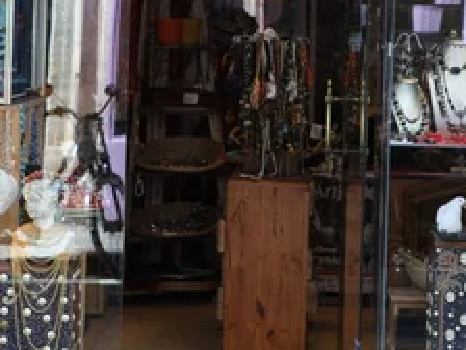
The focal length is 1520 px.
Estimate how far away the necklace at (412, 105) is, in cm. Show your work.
Edge pixels: (406, 78), (412, 139)
Real size ≈ 25.9 cm
Size in the image = √((412 - 406)² + (139 - 78)²) = 61 px
Depth = focal length · real size / size in the image = 1520 · 25.9 / 61 = 645.4 cm
